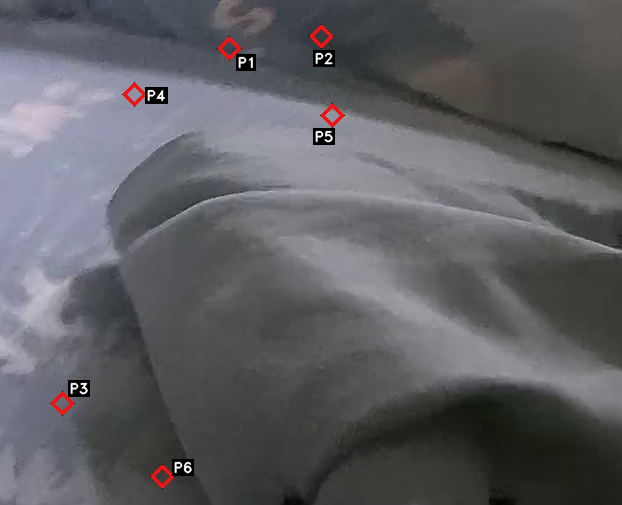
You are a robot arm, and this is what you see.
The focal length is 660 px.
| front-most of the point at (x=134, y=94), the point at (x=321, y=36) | The point at (x=134, y=94). |
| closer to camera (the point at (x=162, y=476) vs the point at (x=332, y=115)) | The point at (x=162, y=476). |
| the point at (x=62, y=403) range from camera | 20 cm. |
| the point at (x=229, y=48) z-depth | 65 cm. |
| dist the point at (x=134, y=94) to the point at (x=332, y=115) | 16 cm. |
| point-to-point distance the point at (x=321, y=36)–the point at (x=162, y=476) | 54 cm. |
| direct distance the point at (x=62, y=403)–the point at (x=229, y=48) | 52 cm. |
